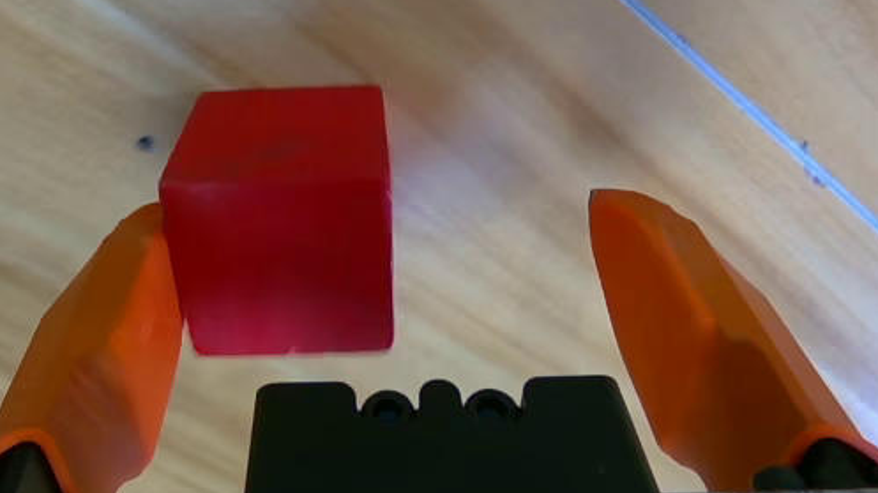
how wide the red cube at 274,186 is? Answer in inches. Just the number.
1.5

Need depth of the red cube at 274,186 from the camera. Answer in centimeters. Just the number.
11.7

